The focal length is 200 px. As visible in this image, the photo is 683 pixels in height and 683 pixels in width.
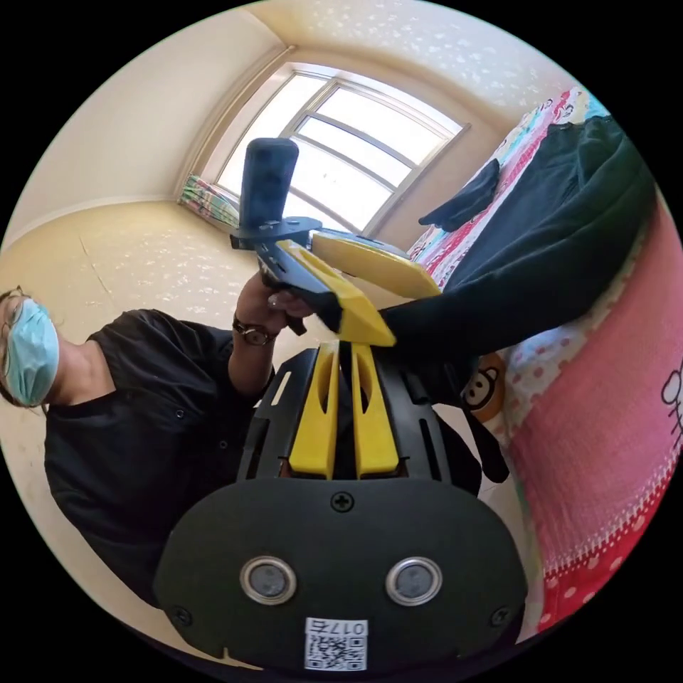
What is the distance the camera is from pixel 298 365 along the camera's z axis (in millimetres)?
99

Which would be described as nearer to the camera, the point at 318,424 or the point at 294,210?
the point at 318,424

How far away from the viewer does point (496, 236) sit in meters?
0.24

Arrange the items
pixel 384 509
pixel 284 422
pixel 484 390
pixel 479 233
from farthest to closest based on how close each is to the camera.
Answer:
pixel 479 233 > pixel 484 390 > pixel 284 422 > pixel 384 509

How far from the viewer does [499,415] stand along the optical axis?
140mm

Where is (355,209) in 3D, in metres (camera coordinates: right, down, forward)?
(0.114, -1.247, 1.517)

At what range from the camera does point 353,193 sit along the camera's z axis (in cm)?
144.5

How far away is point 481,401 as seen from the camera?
15.4 centimetres

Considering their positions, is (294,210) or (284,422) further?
(294,210)

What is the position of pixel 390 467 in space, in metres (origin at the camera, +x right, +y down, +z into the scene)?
(0.016, 0.039, 0.058)

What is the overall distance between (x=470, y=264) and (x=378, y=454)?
34.7 cm

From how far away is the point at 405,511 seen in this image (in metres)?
0.04

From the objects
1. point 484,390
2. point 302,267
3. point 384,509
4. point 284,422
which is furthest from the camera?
point 484,390

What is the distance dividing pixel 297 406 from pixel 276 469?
2.7 centimetres

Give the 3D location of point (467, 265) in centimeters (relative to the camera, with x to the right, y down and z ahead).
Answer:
(21.5, -14.4, 28.3)

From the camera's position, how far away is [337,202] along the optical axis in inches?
59.53

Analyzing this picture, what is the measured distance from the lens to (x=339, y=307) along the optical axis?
99mm

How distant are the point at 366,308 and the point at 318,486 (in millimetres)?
83

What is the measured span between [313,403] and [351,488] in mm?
39

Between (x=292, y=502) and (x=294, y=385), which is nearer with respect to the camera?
(x=292, y=502)

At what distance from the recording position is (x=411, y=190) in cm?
118.2

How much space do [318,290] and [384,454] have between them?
81mm
